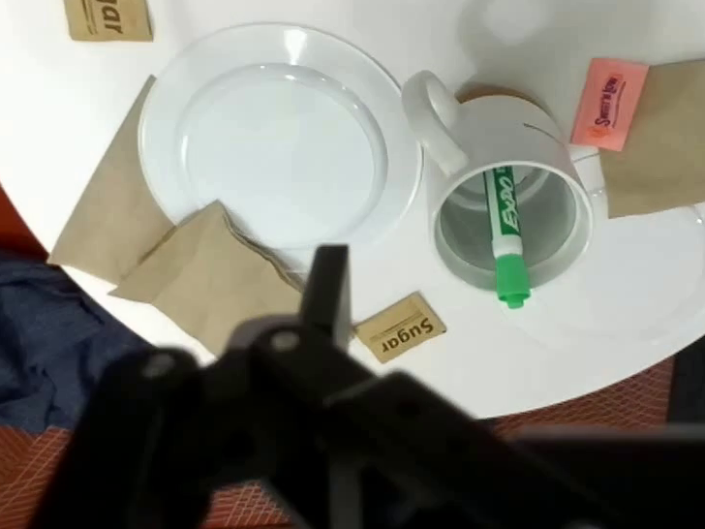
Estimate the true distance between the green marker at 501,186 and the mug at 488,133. approximately 4.2cm
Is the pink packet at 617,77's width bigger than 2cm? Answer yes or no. yes
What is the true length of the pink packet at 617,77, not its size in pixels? approximately 5.9cm
